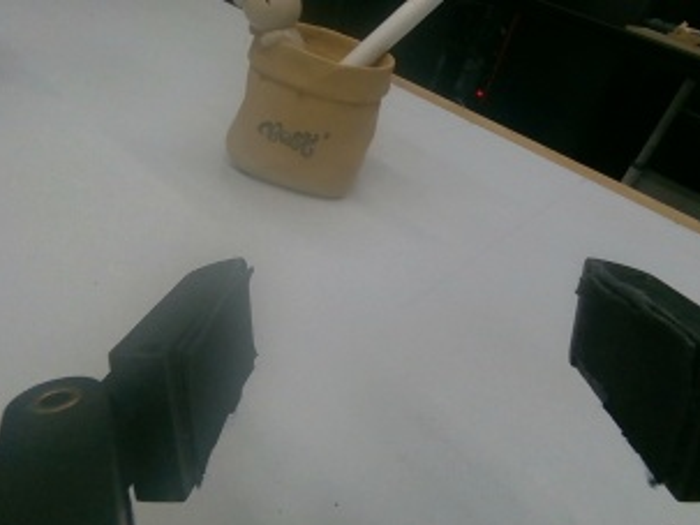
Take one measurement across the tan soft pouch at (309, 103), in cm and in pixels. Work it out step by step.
True size ≈ 9.9 cm
Edge pixels: (286, 187), (330, 31)
Apparent size = √((330 - 286)² + (187 - 31)²) = 162 px
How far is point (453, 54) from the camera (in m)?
1.83
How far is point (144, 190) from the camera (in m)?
0.25
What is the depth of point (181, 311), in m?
0.08
